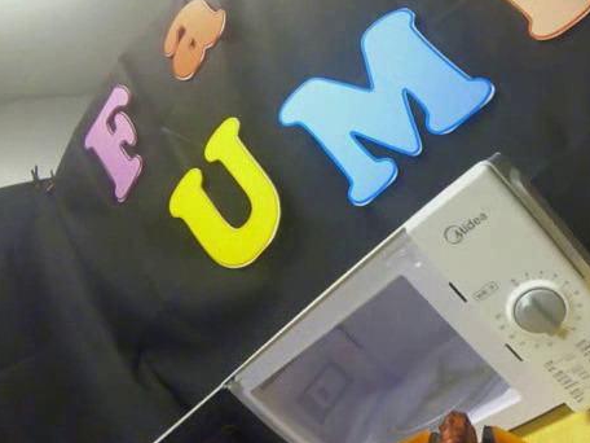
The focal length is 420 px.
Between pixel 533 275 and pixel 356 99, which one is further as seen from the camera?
pixel 356 99

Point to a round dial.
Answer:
(541, 308)

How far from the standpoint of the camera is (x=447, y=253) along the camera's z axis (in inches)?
11.03

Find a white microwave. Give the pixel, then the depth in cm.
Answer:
(476, 249), 26.8 cm

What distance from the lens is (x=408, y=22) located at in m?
0.704

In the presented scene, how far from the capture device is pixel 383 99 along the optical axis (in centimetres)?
73.9

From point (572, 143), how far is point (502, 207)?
451 millimetres

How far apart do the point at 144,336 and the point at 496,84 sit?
1.128 metres

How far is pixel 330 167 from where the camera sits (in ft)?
2.656

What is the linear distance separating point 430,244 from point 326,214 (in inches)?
21.29

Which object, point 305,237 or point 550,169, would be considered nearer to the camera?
point 550,169

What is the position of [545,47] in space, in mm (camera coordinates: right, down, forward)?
(382, -357, 572)

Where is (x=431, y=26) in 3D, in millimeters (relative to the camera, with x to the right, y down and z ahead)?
(211, -417, 680)

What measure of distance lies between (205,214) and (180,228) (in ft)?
0.332

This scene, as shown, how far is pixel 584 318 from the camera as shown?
23.7cm

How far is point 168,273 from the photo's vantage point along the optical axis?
1.099 m

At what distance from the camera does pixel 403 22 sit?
0.709 m

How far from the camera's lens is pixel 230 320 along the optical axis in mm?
993

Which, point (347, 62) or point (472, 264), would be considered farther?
point (347, 62)
